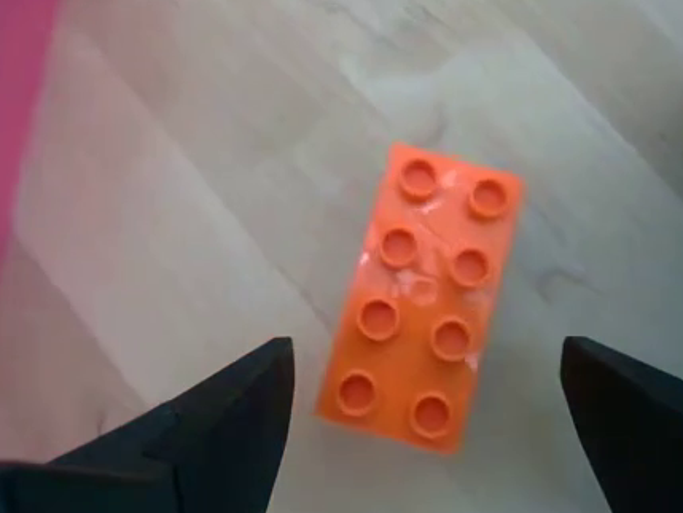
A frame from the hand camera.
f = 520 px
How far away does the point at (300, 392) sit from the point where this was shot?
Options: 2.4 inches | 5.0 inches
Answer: 5.0 inches
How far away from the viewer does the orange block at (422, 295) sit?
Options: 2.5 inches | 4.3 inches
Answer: 4.3 inches
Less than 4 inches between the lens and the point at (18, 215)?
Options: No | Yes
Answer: No
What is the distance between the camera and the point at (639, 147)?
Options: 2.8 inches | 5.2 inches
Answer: 5.2 inches
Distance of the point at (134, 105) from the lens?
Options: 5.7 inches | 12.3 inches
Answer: 5.7 inches
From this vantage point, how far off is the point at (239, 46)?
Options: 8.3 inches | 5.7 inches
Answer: 5.7 inches
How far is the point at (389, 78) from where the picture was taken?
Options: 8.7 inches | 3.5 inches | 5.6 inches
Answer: 5.6 inches
